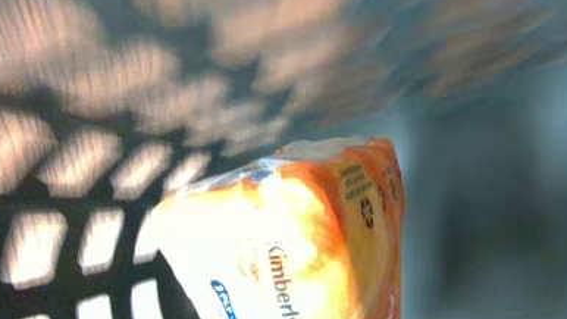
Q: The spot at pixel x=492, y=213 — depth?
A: 18 cm.
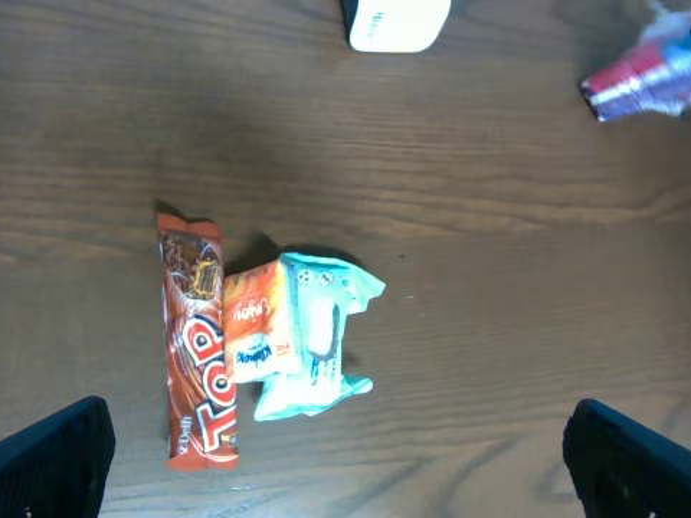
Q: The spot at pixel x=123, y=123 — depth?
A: 37 cm.
